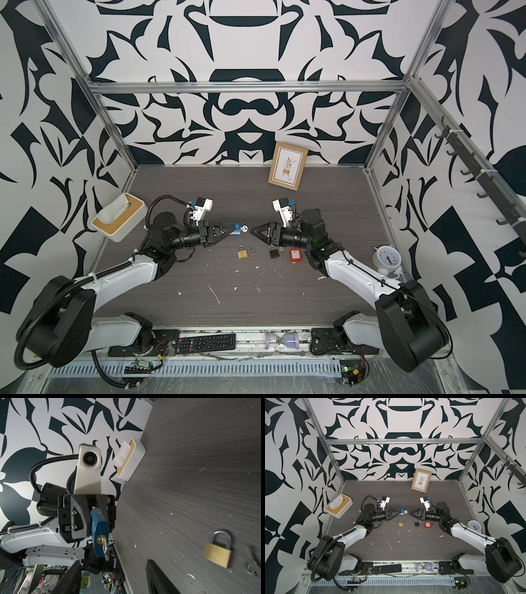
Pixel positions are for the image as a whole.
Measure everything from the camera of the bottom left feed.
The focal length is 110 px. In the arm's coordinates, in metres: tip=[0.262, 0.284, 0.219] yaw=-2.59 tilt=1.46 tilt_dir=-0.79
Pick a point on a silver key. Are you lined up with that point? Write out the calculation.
Silver key: at (104, 548)
Where the gripper would land if it went straight down: (245, 592)
Error right in the picture ≈ -0.008 m
Error up in the picture ≈ 0.017 m
Picture right, in the arm's axes = (cos(yaw), sin(yaw)) = (cos(-2.59), sin(-2.59)) = (-0.852, -0.524)
Picture up, in the arm's axes = (-sin(yaw), cos(yaw)) = (0.524, -0.852)
Move = error right × picture right + error up × picture up = -0.008 × (-0.852, -0.524) + 0.017 × (0.524, -0.852) = (0.016, -0.010) m
Goal = tip + move = (0.262, 0.284) + (0.016, -0.010) = (0.278, 0.274) m
Length of the move = √(0.016² + (-0.010)²) = 0.019 m
Lined up (within 0.02 m)? 0.019 < 0.02, so yes
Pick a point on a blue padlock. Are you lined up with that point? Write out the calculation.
Blue padlock: at (98, 531)
Where the gripper would land if it went straight down: (245, 592)
Error right in the picture ≈ 0.001 m
Error up in the picture ≈ 0.025 m
Picture right, in the arm's axes = (cos(yaw), sin(yaw)) = (cos(-2.59), sin(-2.59)) = (-0.852, -0.524)
Picture up, in the arm's axes = (-sin(yaw), cos(yaw)) = (0.524, -0.852)
Move = error right × picture right + error up × picture up = 0.001 × (-0.852, -0.524) + 0.025 × (0.524, -0.852) = (0.012, -0.022) m
Goal = tip + move = (0.262, 0.284) + (0.012, -0.022) = (0.274, 0.262) m
Length of the move = √(0.012² + (-0.022)²) = 0.025 m
Lined up (within 0.02 m)? 0.025 ≥ 0.02, so no
